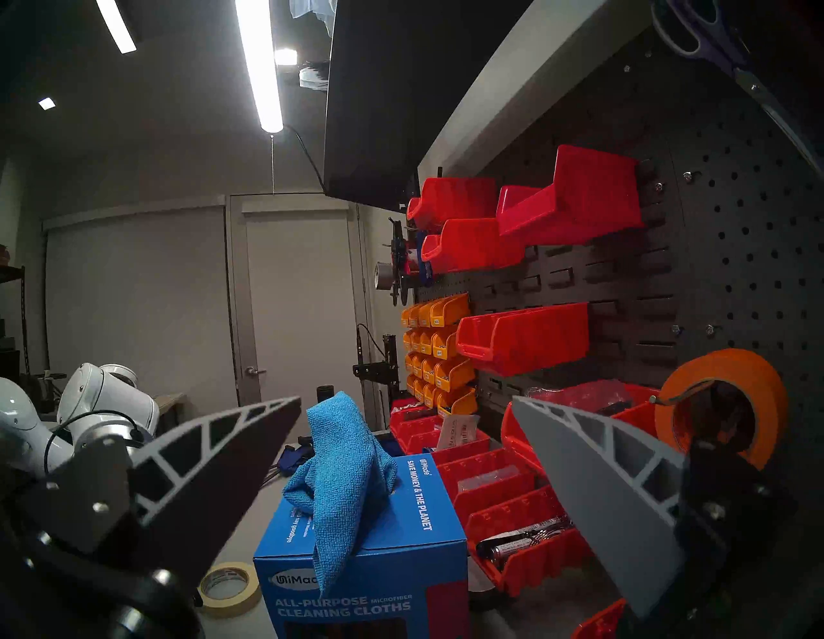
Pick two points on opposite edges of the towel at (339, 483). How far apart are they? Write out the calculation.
Physical size: about 14.5 cm
Opposite edges: (314, 571), (360, 414)
Size in the image = sqrt((360 - 314)^2 + (571 - 414)^2) = 164 px
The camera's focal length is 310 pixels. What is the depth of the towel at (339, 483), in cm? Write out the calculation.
Depth = focal length * physical size / size in the image = 310 * 14.5 / 164 = 27.4 cm
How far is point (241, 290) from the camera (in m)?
2.438
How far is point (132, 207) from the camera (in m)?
2.172
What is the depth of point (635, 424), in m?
0.277
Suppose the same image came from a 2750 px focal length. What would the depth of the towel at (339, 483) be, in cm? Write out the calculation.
Depth = focal length * physical size / size in the image = 2750 * 14.5 / 164 = 243.1 cm
